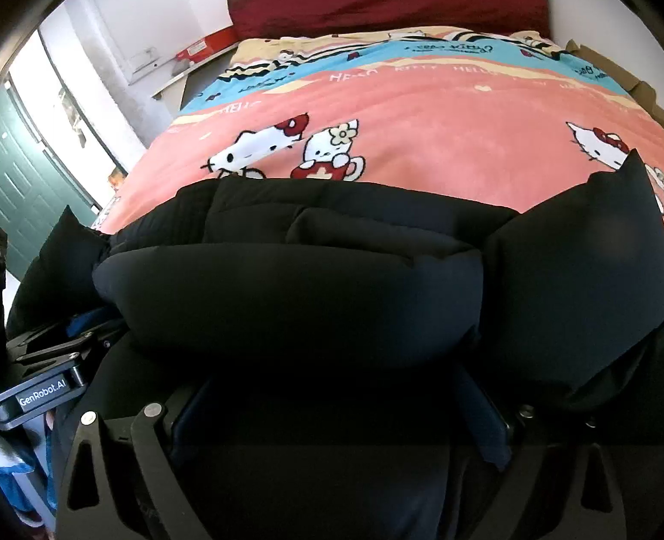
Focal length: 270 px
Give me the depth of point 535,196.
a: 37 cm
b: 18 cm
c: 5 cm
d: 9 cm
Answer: b
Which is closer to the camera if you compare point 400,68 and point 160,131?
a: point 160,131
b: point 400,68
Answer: b
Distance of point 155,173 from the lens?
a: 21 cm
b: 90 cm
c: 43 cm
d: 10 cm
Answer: c
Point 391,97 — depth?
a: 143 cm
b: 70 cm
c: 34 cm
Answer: c
